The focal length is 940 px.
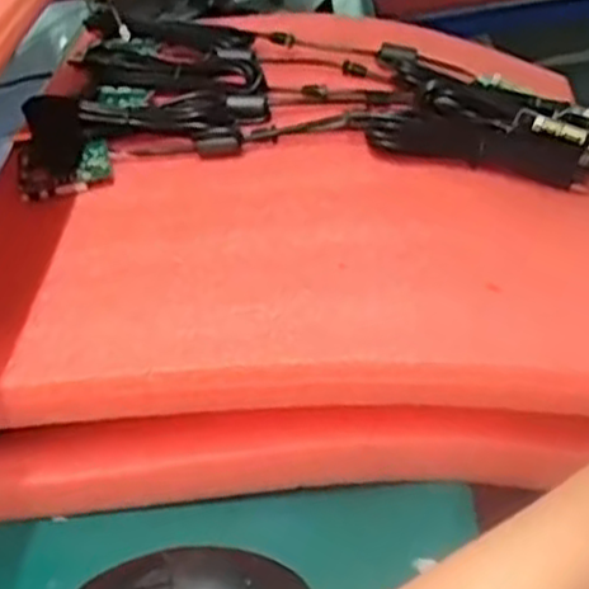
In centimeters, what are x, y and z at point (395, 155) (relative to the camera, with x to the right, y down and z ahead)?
(6.5, -8.9, 60.7)

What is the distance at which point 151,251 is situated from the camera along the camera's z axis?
0.538 meters

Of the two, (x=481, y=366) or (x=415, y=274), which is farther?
(x=415, y=274)

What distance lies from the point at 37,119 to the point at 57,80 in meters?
0.105

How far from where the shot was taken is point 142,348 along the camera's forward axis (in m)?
0.458

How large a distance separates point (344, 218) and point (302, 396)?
13.9 cm

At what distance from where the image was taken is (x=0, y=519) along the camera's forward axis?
481mm

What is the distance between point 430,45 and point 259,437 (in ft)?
1.557

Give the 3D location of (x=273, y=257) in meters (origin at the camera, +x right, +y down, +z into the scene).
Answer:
(-0.011, -0.020, 0.513)

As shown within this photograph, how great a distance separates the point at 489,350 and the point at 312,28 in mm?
460

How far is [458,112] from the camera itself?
2.103 feet

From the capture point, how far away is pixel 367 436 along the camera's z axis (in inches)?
17.67

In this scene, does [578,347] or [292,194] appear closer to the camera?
[578,347]

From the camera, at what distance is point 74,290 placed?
1.691 ft

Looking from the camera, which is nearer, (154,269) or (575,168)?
(154,269)

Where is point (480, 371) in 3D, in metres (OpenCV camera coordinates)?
(0.085, 0.035, 0.428)

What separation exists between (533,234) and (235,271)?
17.5cm

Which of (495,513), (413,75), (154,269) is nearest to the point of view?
(495,513)

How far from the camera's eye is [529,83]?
0.816 meters

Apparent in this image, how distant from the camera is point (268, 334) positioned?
1.484ft

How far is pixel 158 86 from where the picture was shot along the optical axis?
703 millimetres

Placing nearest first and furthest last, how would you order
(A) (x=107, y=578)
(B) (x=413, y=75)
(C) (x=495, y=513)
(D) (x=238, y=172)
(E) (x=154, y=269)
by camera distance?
1. (A) (x=107, y=578)
2. (C) (x=495, y=513)
3. (E) (x=154, y=269)
4. (D) (x=238, y=172)
5. (B) (x=413, y=75)

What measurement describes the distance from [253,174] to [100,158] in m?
0.106
